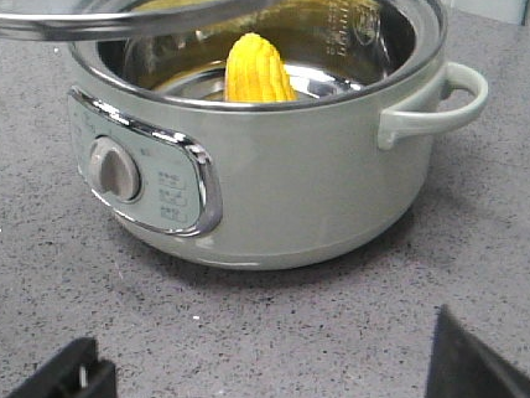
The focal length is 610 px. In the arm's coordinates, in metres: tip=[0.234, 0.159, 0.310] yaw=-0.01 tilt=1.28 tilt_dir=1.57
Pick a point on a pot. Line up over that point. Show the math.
Pot: at (275, 186)
Where the gripper would land: below the picture
Offset right in the picture ≈ 0.004 m
Offset up in the picture ≈ 0.201 m
Picture right, in the arm's axes = (cos(yaw), sin(yaw)) = (cos(-0.01), sin(-0.01)) = (1.000, -0.010)
Picture up, in the arm's axes = (-sin(yaw), cos(yaw)) = (0.010, 1.000)
Move = offset right * picture right + offset up * picture up = 0.004 * (1.000, -0.010) + 0.201 * (0.010, 1.000) = (0.006, 0.201) m
New position = tip + move = (0.234, 0.159) + (0.006, 0.201) = (0.240, 0.360) m
Length of the move = sqrt(0.006^2 + 0.201^2) = 0.201 m
Already lined up (within 0.02 m)? 0.201 >= 0.02, so no
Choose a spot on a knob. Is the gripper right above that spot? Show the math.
Knob: at (113, 168)
Where the gripper would land: below the picture
Offset right in the picture ≈ -0.089 m
Offset up in the picture ≈ 0.220 m
Picture right, in the arm's axes = (cos(yaw), sin(yaw)) = (cos(-0.01), sin(-0.01)) = (1.000, -0.010)
Picture up, in the arm's axes = (-sin(yaw), cos(yaw)) = (0.010, 1.000)
Move = offset right * picture right + offset up * picture up = -0.089 * (1.000, -0.010) + 0.220 * (0.010, 1.000) = (-0.087, 0.221) m
New position = tip + move = (0.234, 0.159) + (-0.087, 0.221) = (0.147, 0.380) m
Length of the move = sqrt((-0.087)^2 + 0.221^2) = 0.238 m
Lined up (within 0.02 m)? 0.238 >= 0.02, so no
